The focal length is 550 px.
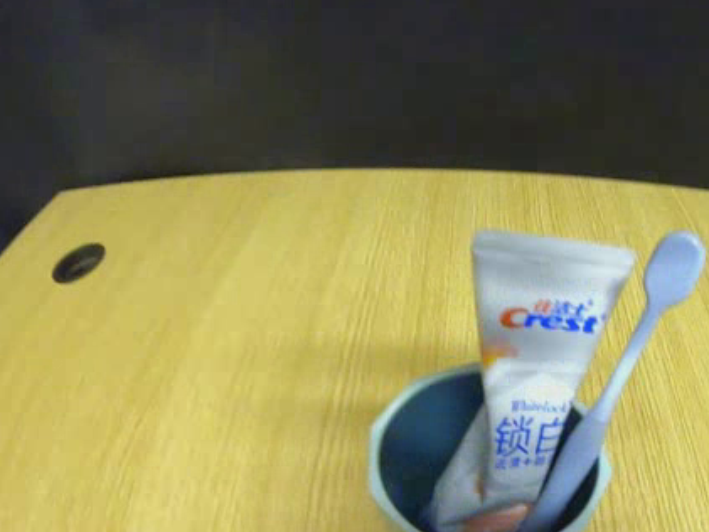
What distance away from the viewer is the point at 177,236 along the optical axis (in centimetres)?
51.7

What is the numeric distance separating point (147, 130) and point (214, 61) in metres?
0.114

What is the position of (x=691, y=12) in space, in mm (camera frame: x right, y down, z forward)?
(241, -255, 337)

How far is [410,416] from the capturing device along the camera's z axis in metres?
0.181

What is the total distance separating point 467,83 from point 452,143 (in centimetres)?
7.1

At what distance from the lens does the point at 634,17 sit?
1.179 ft

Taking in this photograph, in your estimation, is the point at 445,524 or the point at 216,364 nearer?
the point at 445,524

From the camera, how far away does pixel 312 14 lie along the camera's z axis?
1.398 ft

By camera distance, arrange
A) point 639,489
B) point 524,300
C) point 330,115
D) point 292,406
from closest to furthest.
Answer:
1. point 524,300
2. point 639,489
3. point 292,406
4. point 330,115

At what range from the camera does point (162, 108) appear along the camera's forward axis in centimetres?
50.6

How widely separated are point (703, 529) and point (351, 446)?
20.4 centimetres

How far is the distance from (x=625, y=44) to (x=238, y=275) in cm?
38.3

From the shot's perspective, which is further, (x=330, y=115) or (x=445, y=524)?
(x=330, y=115)

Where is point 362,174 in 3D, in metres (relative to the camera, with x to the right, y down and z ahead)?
(0.004, -0.108, 0.560)

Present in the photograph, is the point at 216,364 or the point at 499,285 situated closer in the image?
the point at 499,285

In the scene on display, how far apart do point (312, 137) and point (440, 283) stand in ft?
0.727

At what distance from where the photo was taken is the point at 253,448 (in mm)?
303

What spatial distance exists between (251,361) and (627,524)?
264mm

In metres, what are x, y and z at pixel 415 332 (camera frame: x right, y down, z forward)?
(0.041, 0.052, 0.367)

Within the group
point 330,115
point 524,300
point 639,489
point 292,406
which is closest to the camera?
point 524,300

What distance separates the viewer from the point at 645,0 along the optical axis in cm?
34.5

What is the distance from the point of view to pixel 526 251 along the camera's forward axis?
0.138m

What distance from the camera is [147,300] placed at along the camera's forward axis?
0.442 m
